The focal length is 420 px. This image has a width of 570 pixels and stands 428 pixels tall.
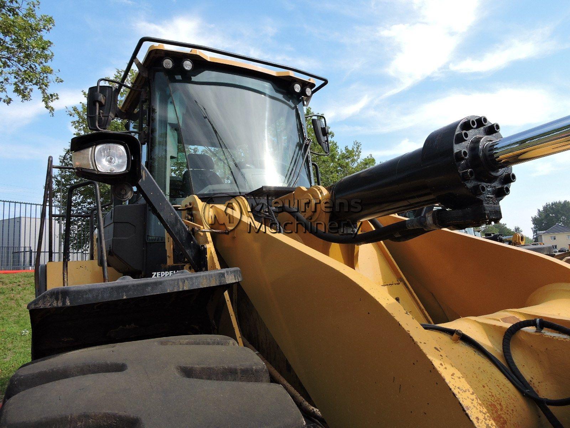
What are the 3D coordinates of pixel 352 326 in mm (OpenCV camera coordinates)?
(261, 434, 1624)

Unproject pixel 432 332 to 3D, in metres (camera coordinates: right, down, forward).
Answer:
(0.60, 0.48, 1.72)

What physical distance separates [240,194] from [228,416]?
213 centimetres

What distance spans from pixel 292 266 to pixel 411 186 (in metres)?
0.73

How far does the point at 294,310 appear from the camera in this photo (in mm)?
1914

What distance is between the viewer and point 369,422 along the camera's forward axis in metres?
1.54

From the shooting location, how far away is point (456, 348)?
5.38 feet

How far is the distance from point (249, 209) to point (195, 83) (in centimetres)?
155

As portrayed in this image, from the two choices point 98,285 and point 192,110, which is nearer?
point 98,285

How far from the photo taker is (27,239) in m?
17.0

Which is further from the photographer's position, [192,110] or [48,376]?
[192,110]

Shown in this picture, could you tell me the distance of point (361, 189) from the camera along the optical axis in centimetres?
243

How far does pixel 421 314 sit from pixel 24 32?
11856mm

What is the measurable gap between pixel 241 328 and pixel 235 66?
2336mm

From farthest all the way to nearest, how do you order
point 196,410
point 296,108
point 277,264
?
point 296,108 > point 277,264 > point 196,410

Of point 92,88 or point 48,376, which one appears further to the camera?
point 92,88

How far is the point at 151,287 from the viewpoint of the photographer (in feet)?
5.24

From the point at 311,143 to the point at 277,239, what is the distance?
7.50 ft

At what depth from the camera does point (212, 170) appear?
11.0 feet

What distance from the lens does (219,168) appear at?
3350 millimetres

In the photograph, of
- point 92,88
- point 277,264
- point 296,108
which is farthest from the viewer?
point 296,108

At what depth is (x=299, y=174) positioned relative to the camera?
381cm

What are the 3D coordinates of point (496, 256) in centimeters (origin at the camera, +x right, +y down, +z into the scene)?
(143, 29, 285)
